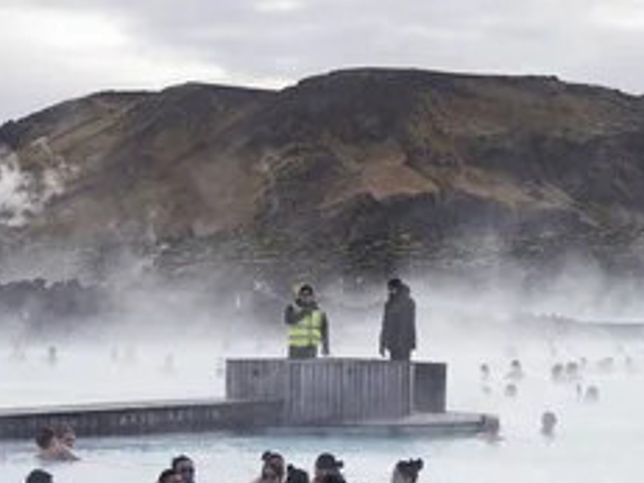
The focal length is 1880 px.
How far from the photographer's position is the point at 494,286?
247 ft

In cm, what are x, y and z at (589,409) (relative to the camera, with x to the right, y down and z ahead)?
(379, 237, 2645)

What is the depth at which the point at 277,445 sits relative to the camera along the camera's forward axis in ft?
64.0

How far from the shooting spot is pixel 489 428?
67.8 feet

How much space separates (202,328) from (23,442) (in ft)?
111

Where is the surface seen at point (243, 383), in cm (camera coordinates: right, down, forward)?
(-85, 155, 2050)

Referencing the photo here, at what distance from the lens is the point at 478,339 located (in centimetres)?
5174

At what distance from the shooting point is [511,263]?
77115 mm

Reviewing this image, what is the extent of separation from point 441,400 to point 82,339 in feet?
90.1

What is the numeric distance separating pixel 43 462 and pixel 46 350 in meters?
27.3

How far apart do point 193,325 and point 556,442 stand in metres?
31.4

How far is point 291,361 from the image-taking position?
20.5 metres

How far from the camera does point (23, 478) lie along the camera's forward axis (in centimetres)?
1586

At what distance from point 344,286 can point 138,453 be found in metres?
57.2

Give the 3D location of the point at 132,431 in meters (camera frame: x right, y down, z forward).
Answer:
(-1.90, 1.90, 18.79)

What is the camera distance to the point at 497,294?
242 ft

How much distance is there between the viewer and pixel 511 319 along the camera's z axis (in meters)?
53.8
